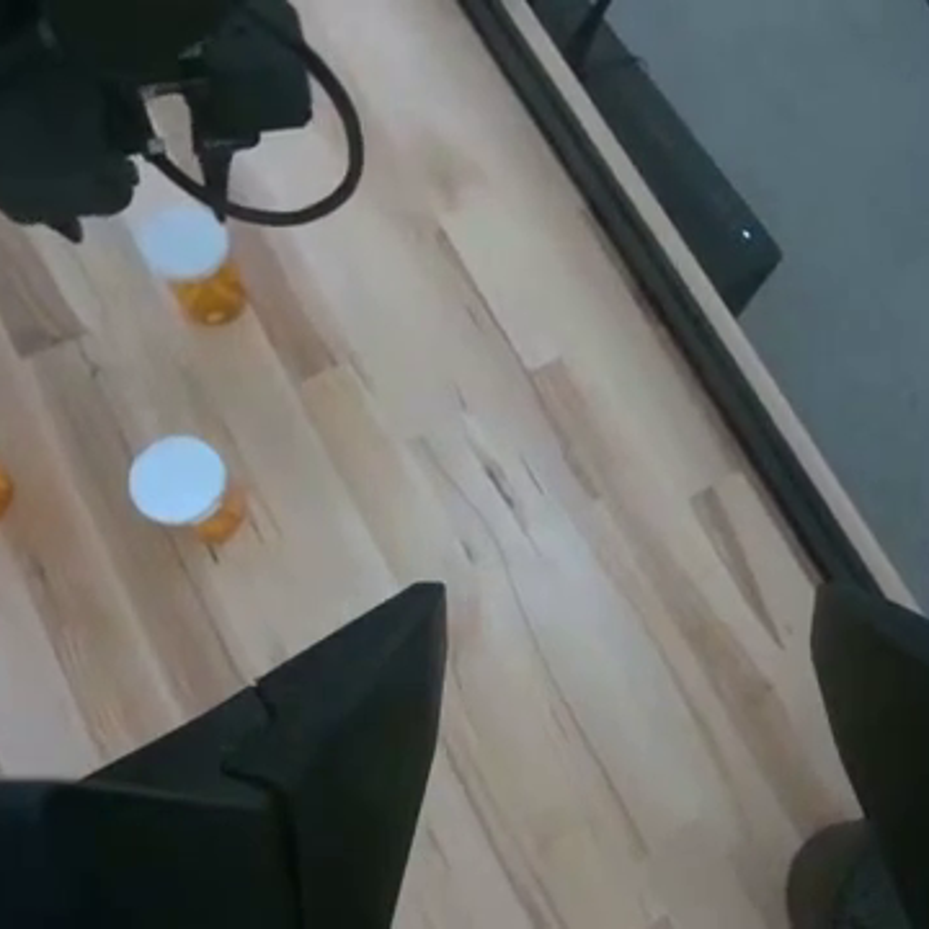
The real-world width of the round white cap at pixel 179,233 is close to 5 cm.
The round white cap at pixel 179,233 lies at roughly 45 cm from the camera.
